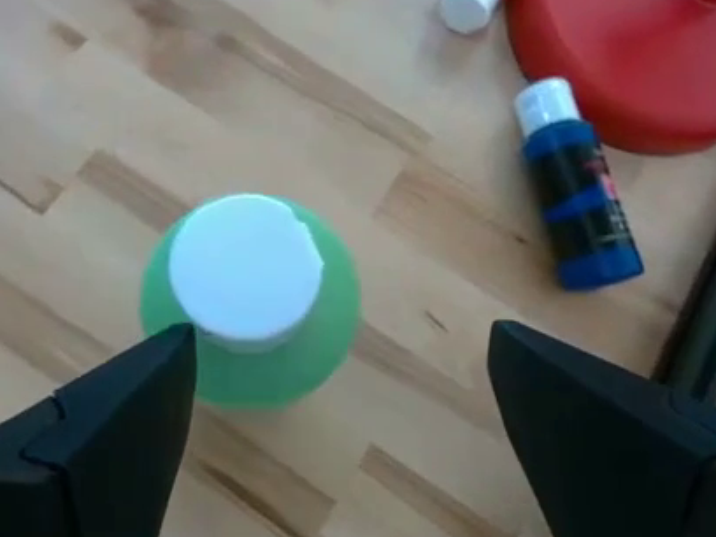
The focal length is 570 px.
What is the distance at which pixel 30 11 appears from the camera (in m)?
0.28

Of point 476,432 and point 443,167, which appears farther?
point 443,167

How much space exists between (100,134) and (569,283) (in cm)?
23.2

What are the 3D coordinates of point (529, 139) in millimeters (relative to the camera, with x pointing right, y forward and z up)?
(80, 279, 62)

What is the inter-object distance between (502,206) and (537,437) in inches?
8.20

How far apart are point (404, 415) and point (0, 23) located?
27.9cm

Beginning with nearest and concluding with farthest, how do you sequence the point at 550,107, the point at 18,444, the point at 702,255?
the point at 18,444
the point at 550,107
the point at 702,255

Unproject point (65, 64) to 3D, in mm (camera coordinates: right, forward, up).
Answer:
(-148, 273, 104)

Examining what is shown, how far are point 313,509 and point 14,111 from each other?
23.4cm

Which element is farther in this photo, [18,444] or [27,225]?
[27,225]

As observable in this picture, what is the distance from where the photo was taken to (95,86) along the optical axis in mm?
272

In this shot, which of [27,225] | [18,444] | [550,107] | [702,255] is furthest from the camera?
[702,255]

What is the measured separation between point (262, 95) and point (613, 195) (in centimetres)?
17.2

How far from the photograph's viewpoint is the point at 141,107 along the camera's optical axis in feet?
0.90

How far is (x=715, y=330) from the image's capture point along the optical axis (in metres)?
0.27

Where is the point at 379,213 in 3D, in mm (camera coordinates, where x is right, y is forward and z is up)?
(10, 279, 27)

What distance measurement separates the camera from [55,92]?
26.9cm

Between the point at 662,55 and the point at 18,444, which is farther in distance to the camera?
the point at 662,55

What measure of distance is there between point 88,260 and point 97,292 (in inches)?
0.62

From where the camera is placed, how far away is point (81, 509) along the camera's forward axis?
0.06m

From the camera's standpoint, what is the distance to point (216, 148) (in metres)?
0.27

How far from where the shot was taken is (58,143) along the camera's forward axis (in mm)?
263

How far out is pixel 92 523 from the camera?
6.2 centimetres
